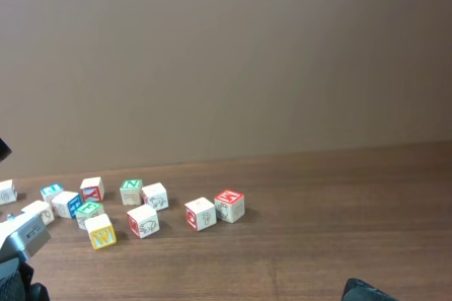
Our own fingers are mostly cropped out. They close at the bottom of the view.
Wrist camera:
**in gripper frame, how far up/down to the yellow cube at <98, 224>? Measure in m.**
Down: 0.163 meters

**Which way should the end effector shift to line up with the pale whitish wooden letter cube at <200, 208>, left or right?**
Right

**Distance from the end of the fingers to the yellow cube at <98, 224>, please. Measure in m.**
Around 0.345 meters

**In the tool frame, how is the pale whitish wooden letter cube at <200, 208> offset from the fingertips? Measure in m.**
Right: 0.021 meters; down: 0.149 meters; forward: 0.301 meters

